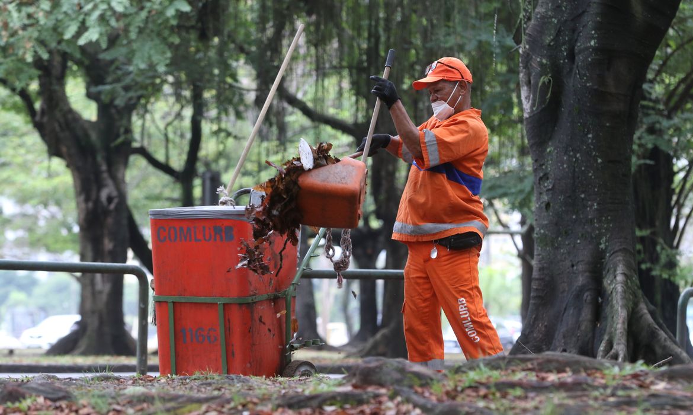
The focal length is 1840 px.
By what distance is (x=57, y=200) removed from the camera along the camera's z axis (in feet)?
160

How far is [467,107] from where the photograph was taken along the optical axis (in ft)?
35.6

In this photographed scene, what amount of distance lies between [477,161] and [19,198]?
4028 centimetres

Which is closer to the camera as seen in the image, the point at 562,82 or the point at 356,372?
the point at 356,372

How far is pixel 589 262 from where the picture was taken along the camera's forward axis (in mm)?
11555

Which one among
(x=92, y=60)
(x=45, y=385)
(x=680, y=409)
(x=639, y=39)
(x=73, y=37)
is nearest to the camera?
(x=680, y=409)

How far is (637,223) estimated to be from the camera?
21406 mm

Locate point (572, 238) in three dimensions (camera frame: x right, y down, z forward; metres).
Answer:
(1.44, 0.20, 11.71)

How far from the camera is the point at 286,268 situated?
12.0 meters

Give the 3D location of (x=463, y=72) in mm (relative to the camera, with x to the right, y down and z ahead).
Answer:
(682, -786, 10742)

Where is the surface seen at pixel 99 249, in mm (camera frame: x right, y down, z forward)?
(-4120, 697, 30750)

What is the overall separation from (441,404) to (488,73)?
51.8 ft

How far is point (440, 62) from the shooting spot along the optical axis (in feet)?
35.2

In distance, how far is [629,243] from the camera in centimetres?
1154

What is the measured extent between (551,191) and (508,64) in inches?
434

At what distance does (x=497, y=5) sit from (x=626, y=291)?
853cm

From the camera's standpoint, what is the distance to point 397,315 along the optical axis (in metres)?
30.4

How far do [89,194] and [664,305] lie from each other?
1201cm

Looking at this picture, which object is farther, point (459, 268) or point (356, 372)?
point (459, 268)

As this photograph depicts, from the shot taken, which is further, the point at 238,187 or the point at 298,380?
the point at 238,187

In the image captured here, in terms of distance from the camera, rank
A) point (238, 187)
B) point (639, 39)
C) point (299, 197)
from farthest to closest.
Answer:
point (238, 187) > point (639, 39) > point (299, 197)

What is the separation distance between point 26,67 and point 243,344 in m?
14.2

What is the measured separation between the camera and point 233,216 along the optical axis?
35.6 ft
